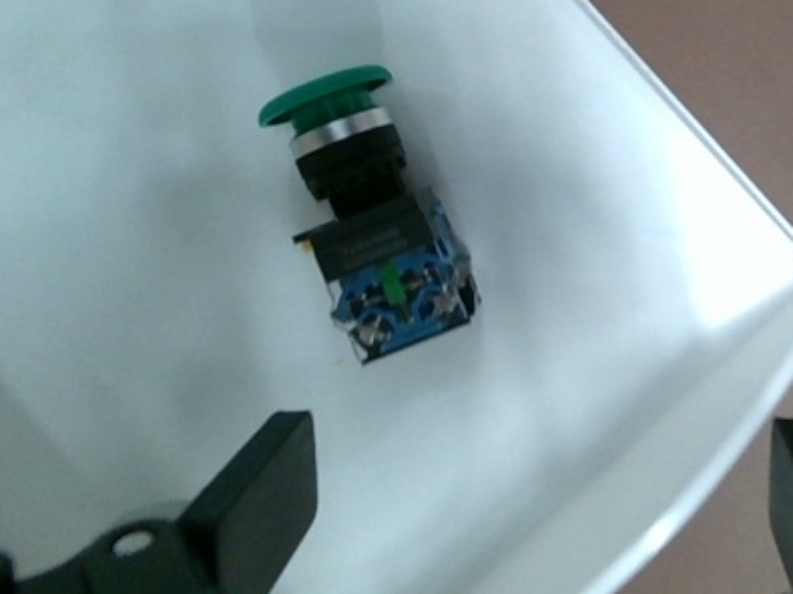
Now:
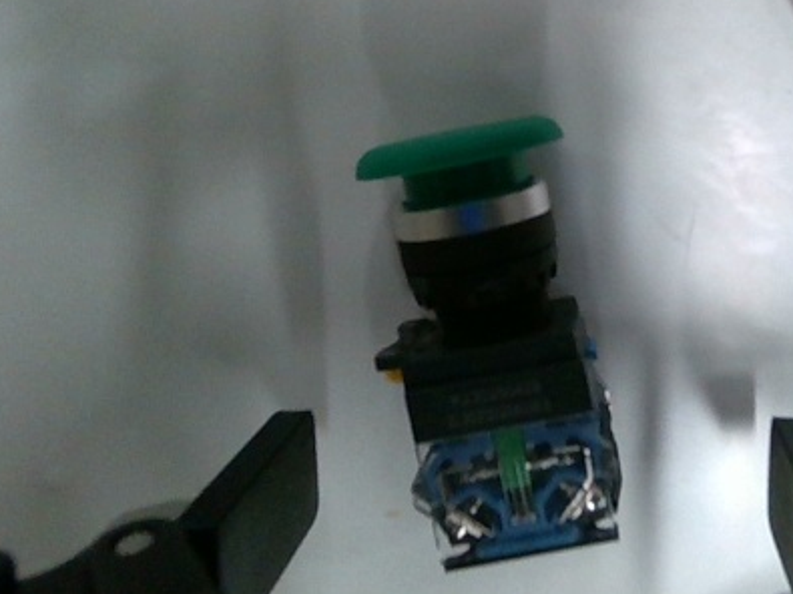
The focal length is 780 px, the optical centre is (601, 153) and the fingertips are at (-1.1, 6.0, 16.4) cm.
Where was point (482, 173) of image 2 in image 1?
[340, 106]
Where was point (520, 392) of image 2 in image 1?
[386, 238]
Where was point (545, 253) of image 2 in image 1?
[392, 148]
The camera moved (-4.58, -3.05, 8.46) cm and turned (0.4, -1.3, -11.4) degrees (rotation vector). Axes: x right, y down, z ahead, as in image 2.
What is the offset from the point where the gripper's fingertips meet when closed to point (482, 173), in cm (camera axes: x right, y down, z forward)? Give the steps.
Match in image 1: (340, 106)
Lens distortion: small
Without the rotation = (340, 106) rotated by (-0.4, 1.3, 11.4) degrees = (373, 63)
Shift in y = 63 - 173 = -110 px
Pixels from centre = 63 - 153 = -90 px
Depth = (focal length * move down - pixels from centre * move ahead) / shift = (780 * (-3.05) - (-90) * 8.46) / (-110) = (-2379 - (-761.4)) / (-110) = -1617.6 / (-110) = 14.7 cm
Right of the camera = (x - centre x) * depth / focal length = (482 - 601) * 14.7 / 780 = -2.2 cm
Down from the camera = (y - centre y) * depth / focal length = (173 - 153) * 14.7 / 780 = 0.4 cm
Offset = (right, down, depth) - fingertips = (-2.2, 0.4, 14.7) - (-1.1, 6.0, 16.4) = (-1.1, -5.6, -1.7) cm
Between the fingers? no
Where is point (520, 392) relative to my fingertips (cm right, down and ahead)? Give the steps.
Match in image 1: (386, 238)
Lens distortion: small
Without the rotation = (386, 238) rotated by (-0.4, 1.3, 11.4) degrees = (392, 201)
Shift in y = 201 - 392 = -191 px
Pixels from centre = 201 - 153 = 48 px
Depth = (focal length * move down - pixels from centre * move ahead) / shift = (780 * (-3.05) - 48 * 8.46) / (-191) = (-2379 - 406.08) / (-191) = -2785.08 / (-191) = 14.6 cm
Right of the camera = (x - centre x) * depth / focal length = (520 - 601) * 14.6 / 780 = -1.5 cm
Down from the camera = (y - centre y) * depth / focal length = (392 - 153) * 14.6 / 780 = 4.5 cm
Offset = (right, down, depth) - fingertips = (-1.5, 4.5, 14.6) - (-1.1, 6.0, 16.4) = (-0.4, -1.5, -1.8) cm
Between the fingers? maybe
